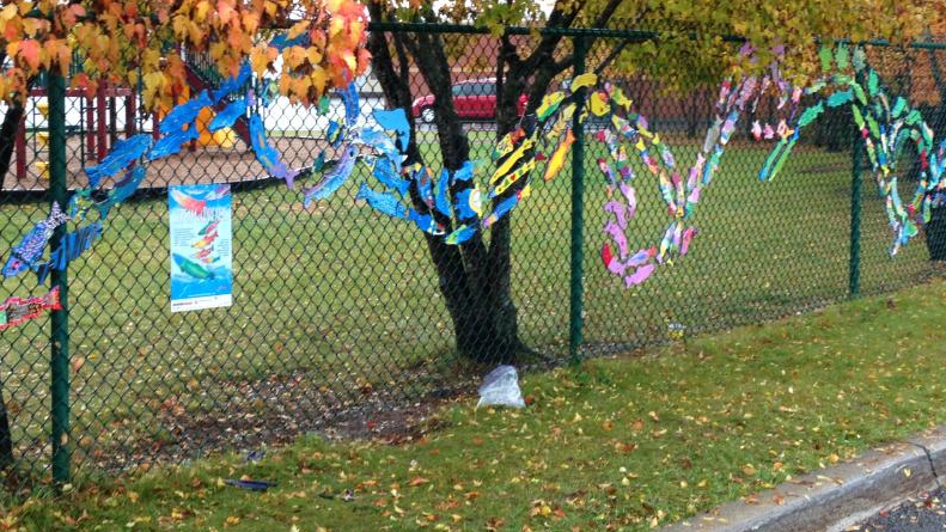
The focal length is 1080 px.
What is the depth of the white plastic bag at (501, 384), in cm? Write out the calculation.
Endpoints: (477, 402), (525, 402)
Real size ~ 27.6 cm
Size in the image = 525 - 477 = 48 px
Depth = focal length * real size / size in the image = 1080 * 27.6 / 48 = 621.0 cm
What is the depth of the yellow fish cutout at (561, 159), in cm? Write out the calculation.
Endpoints: (573, 133), (545, 181)
Real size ~ 33.6 cm
Size in the image = sqrt((573 - 545)**2 + (181 - 133)**2) = 56 px
Depth = focal length * real size / size in the image = 1080 * 33.6 / 56 = 648.0 cm
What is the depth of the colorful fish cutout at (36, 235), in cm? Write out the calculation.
Endpoints: (64, 211), (4, 276)
Real size ~ 36.6 cm
Size in the image = sqrt((64 - 4)**2 + (276 - 211)**2) = 88 px
Depth = focal length * real size / size in the image = 1080 * 36.6 / 88 = 449.2 cm
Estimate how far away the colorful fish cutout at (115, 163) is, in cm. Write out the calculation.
Endpoints: (88, 181), (152, 134)
Real size ~ 34.1 cm
Size in the image = sqrt((152 - 88)**2 + (181 - 134)**2) = 79 px
Depth = focal length * real size / size in the image = 1080 * 34.1 / 79 = 466.2 cm
